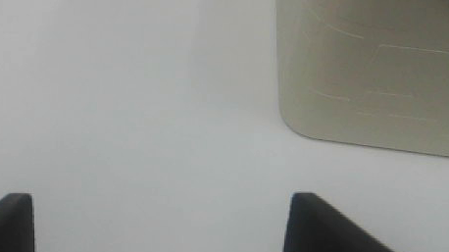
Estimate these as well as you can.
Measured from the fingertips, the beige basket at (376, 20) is 0.260 m away.
